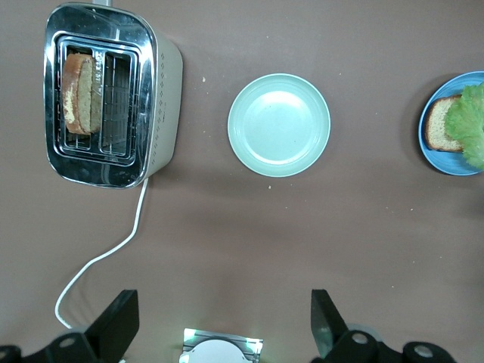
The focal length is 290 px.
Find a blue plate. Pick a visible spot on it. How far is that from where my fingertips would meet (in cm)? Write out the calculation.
Where the fingertips would meet: at (226, 295), depth ≈ 16.4 cm
Blue plate: at (280, 125), depth ≈ 58.6 cm
Forward = object depth - fingertip depth = 58.6 - 16.4 = 42.2 cm
Right of the fingertips ≈ 8.1 cm
Down from the fingertips ≈ -18.2 cm
Total distance = sqrt(forward^2 + right^2 + down^2) = sqrt(42.2^2 + 8.1^2 + (-18.2)^2) = 46.7 cm
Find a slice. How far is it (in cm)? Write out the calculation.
Pixel: (437, 139)
Opposite edges: (442, 98), (443, 150)
Span in the image = sqrt((443 - 442)^2 + (150 - 98)^2) = 52 px
Real span ≈ 10.1 cm
Depth = focal length * real span / span in the image = 290 * 10.1 / 52 = 56.3 cm
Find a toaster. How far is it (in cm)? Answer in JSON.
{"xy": [138, 63], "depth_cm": 39.6}
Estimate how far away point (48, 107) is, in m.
0.410
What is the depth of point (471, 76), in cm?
55.2
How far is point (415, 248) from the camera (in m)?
0.657
